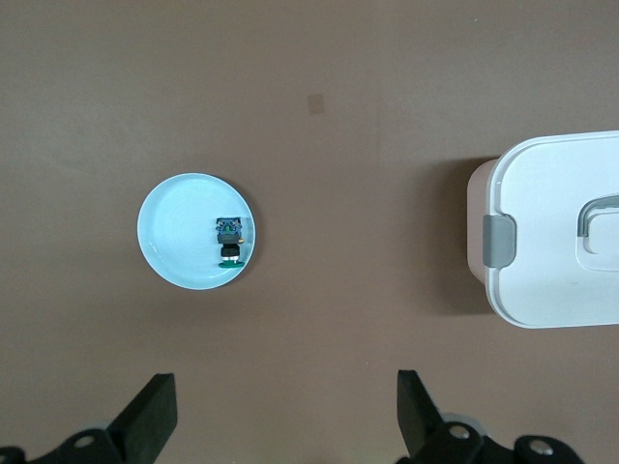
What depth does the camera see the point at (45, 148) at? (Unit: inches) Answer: Somewhere near 22.9 inches.
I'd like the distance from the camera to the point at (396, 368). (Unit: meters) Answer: Around 0.643 meters.
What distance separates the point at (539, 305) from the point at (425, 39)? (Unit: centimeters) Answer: Looks like 40.7 centimeters.
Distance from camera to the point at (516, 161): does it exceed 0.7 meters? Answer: no
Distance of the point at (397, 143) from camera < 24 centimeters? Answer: no
